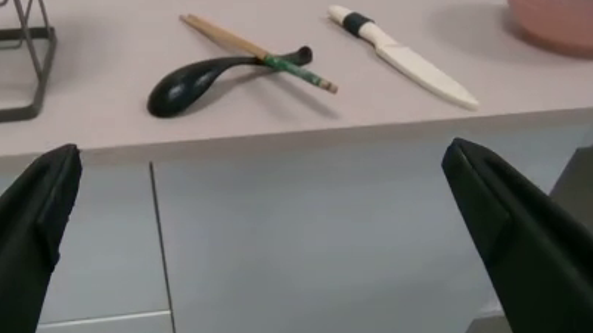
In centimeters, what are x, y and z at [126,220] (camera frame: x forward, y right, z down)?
(39.8, -14.6, 4.6)

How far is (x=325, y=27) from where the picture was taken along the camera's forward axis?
525mm

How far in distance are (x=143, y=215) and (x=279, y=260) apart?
148 millimetres

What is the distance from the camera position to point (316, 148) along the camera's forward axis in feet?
1.24

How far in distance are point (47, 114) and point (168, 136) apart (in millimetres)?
105

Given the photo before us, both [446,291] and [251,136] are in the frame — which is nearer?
[251,136]

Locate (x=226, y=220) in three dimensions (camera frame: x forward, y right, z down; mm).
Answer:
(424, -63, 48)

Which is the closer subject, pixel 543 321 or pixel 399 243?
pixel 543 321

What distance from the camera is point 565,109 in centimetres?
42.4

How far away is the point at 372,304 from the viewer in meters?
0.57

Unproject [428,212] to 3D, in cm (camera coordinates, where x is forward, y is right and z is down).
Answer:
(48.6, 12.5, 4.6)

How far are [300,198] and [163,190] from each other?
12.0cm

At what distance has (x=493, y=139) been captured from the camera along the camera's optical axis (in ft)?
1.44

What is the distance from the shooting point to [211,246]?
0.44 metres

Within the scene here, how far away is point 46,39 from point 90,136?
17.9 cm

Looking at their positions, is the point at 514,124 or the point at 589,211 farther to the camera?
the point at 589,211

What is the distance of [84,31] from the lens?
486 mm

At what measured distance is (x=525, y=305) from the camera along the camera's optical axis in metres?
0.10

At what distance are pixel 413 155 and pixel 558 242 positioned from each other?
32.9 centimetres

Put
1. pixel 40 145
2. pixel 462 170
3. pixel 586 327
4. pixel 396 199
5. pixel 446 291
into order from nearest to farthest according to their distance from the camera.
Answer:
1. pixel 586 327
2. pixel 462 170
3. pixel 40 145
4. pixel 396 199
5. pixel 446 291

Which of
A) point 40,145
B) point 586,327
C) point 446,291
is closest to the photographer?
point 586,327

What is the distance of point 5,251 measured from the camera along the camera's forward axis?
0.08m

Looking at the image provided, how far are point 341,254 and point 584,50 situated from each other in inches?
12.16
